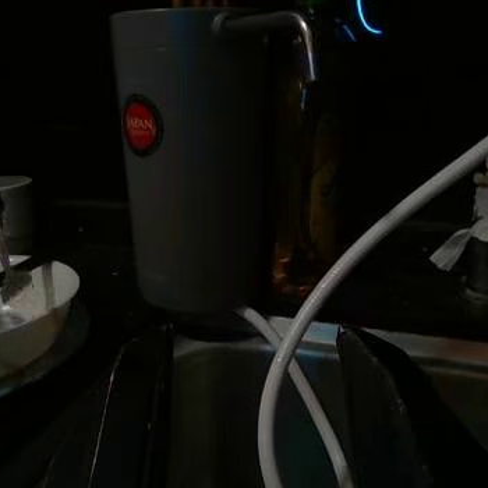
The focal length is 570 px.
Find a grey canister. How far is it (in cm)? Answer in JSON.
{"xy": [190, 82], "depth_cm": 41.2}
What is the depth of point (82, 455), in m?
0.072
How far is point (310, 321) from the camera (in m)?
0.379
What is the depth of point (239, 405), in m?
0.489
